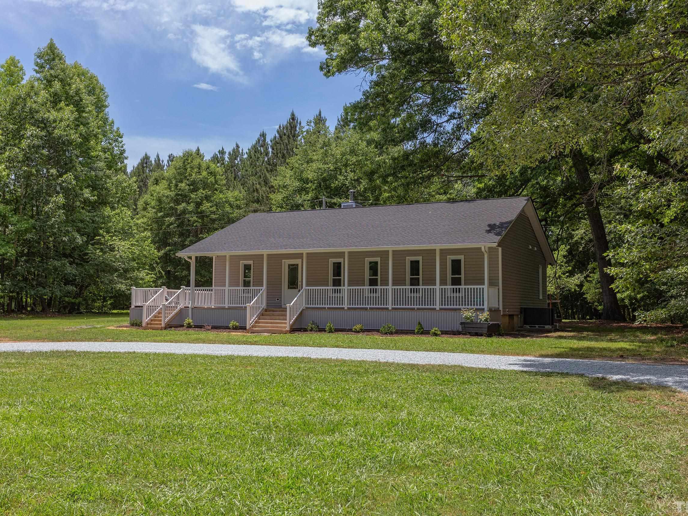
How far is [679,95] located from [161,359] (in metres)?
10.3

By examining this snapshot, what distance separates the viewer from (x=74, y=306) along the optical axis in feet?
121

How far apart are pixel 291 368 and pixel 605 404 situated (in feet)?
17.0

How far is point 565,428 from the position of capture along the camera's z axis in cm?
568

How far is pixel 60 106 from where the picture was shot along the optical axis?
34.2 m

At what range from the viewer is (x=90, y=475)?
4.15m

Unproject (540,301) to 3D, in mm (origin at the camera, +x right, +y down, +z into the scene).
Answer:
(9411, 2086, 26871)

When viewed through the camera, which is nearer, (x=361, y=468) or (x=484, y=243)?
(x=361, y=468)

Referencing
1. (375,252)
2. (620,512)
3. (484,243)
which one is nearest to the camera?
(620,512)

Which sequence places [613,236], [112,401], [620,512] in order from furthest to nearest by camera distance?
[613,236] → [112,401] → [620,512]

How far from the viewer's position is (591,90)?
53.4ft

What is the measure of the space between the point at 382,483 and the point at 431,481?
37 cm

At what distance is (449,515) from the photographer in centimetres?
361

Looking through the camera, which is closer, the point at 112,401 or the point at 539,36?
the point at 112,401

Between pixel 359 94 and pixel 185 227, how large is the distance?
1093 inches

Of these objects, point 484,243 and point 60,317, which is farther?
point 60,317

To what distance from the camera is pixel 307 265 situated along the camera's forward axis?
24.0 metres

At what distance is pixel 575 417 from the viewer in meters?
6.23

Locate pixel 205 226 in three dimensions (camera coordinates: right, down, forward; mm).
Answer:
(-11764, -2665, 47074)

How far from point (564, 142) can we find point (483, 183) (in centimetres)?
1646

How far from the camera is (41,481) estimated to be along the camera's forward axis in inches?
158

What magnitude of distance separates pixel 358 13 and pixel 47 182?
69.6 ft

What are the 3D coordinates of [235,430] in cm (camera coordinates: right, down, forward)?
(-105, 168, 543)
